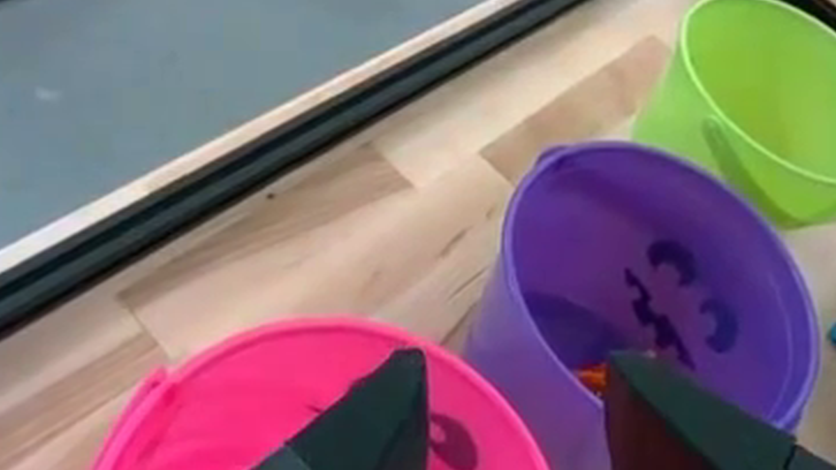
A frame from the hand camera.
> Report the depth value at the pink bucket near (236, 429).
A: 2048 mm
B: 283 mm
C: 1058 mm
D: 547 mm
B
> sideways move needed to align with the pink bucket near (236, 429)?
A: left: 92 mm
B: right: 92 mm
A
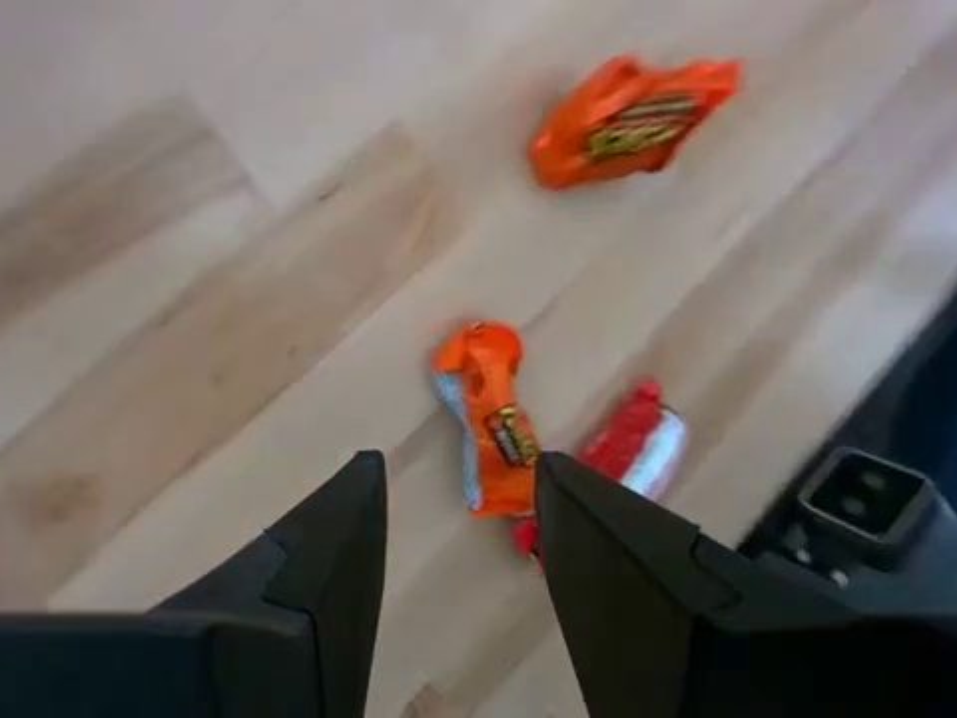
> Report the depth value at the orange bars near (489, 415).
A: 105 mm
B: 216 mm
B
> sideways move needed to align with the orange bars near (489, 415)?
right: 18 mm
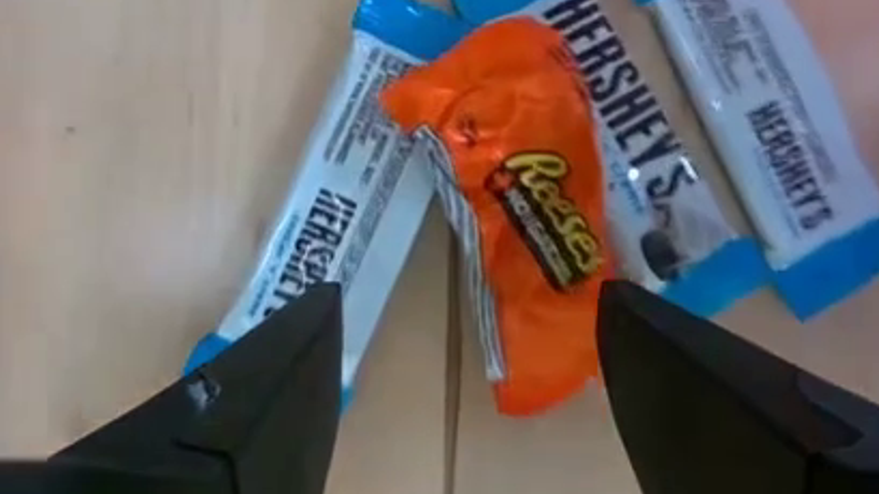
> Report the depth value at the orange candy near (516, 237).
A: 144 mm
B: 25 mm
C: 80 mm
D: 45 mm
A
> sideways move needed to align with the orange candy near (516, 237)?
right: 9 mm
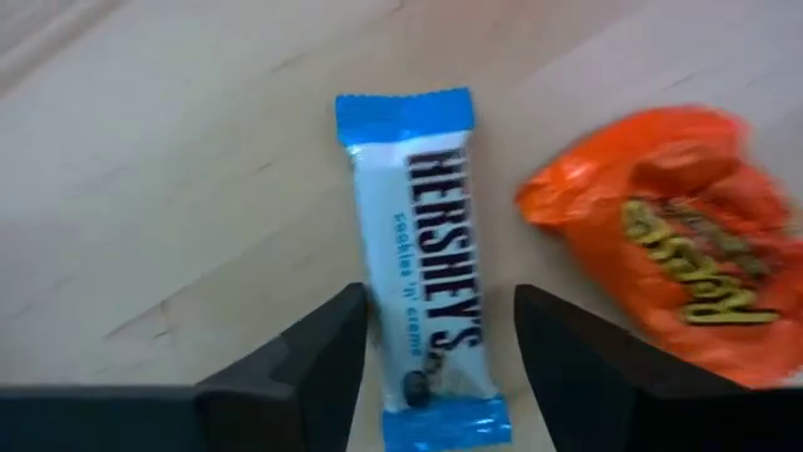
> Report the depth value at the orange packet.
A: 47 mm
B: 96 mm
B
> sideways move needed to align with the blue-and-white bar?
left: 6 mm
